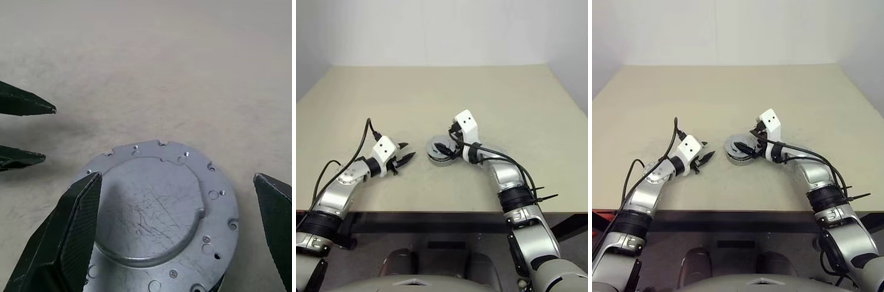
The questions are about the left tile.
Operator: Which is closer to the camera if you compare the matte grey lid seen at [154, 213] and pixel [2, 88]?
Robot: the matte grey lid seen at [154, 213]
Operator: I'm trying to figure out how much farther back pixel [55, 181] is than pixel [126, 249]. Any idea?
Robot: 0.050 metres
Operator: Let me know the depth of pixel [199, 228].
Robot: 0.083 metres
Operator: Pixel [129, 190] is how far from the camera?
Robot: 0.105 metres
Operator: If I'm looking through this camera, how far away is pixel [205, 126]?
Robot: 0.142 metres
